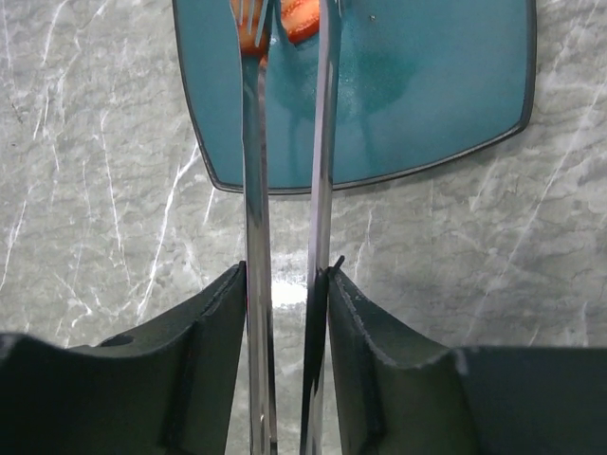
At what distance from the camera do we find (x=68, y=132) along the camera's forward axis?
274 mm

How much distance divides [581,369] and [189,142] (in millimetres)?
246

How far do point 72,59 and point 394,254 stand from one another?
26.7 cm

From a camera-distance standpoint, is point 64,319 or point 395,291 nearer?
point 395,291

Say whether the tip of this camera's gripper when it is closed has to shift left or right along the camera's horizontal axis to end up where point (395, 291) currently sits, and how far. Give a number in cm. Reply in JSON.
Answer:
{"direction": "right", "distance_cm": 6.0}

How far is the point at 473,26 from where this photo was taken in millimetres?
180

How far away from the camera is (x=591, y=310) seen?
0.188 meters

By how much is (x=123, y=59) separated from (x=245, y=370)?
0.230 meters

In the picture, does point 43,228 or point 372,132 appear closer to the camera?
point 372,132

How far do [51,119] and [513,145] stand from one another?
0.315 meters

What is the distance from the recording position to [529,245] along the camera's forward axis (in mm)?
194

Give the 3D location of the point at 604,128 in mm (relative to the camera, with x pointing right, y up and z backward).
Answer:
(149, 50, -181)

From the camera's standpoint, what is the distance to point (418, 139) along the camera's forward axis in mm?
189

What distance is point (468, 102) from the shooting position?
0.181 m

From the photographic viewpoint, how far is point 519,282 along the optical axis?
19.6 cm

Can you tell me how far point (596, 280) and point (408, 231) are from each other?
9.5cm

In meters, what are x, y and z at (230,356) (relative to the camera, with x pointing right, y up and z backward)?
(-0.022, -0.040, -0.115)

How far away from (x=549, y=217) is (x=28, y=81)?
36.6cm

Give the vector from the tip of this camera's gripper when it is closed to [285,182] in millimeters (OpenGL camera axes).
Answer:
(-3, 44, -59)

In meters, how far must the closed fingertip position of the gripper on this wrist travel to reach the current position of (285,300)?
0.089

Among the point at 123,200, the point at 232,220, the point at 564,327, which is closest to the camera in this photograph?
the point at 564,327

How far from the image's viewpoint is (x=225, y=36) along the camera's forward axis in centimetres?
21.4

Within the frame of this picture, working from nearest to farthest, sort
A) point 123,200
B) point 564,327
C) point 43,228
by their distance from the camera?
point 564,327, point 123,200, point 43,228

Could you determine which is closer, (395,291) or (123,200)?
(395,291)

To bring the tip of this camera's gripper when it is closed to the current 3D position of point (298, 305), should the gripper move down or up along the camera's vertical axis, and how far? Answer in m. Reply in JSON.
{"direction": "down", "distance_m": 0.030}

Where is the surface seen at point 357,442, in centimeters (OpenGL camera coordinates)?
(1.1, -4.4, -7.7)

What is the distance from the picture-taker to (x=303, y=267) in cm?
23.0
